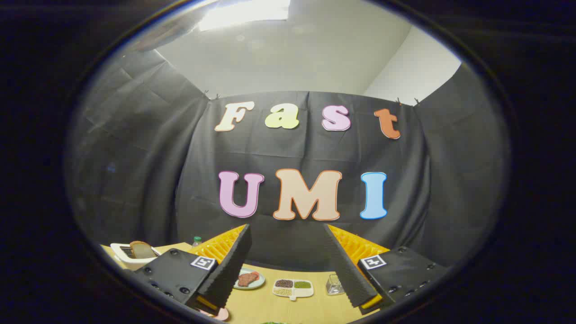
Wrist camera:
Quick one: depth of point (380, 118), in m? 0.947
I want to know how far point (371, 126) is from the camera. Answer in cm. 91.2
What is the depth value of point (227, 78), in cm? 214.5
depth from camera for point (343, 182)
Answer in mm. 788
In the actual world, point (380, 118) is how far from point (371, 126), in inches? 6.9
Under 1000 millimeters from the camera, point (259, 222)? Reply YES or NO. YES
